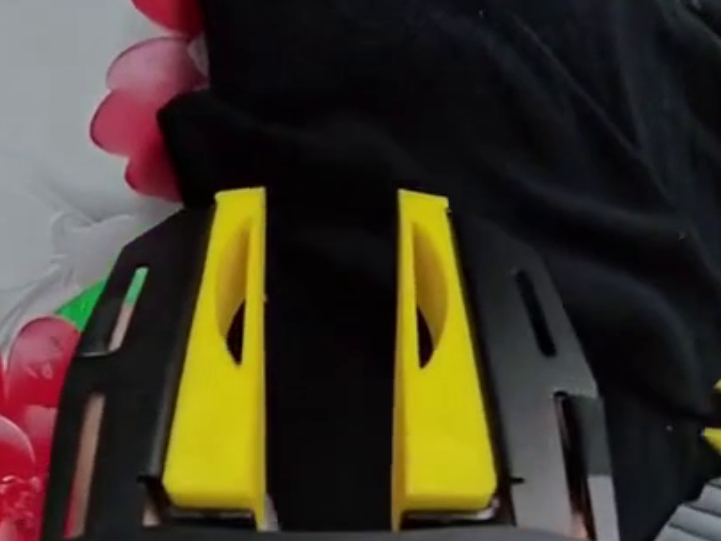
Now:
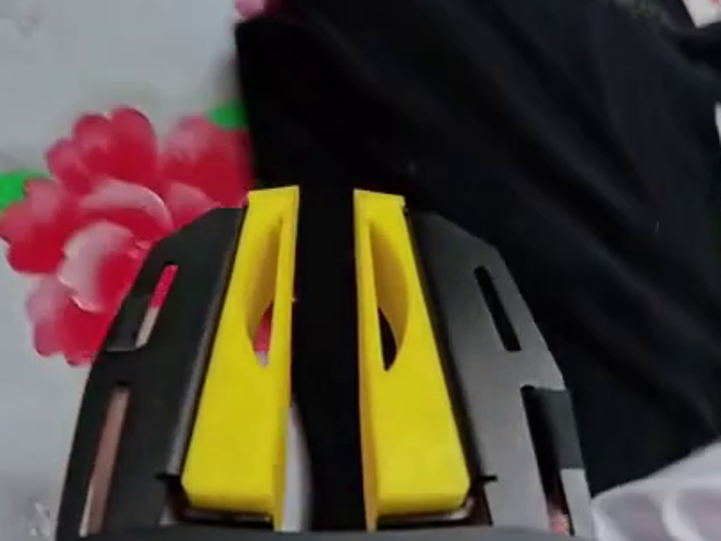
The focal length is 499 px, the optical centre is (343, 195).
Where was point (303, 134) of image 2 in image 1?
hidden
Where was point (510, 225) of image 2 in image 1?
hidden
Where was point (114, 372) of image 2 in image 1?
on the gripper
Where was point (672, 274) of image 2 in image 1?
[661, 379]
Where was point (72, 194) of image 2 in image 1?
out of view
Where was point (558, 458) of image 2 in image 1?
on the gripper
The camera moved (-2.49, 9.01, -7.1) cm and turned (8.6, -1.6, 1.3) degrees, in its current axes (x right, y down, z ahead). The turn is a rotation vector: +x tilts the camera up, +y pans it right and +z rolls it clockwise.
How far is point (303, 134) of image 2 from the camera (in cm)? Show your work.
In image 1: hidden, so can't triangulate
Depth by eye: about 20.9 cm
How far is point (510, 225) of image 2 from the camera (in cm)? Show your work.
In image 1: hidden, so can't triangulate
Depth by eye: about 24.3 cm
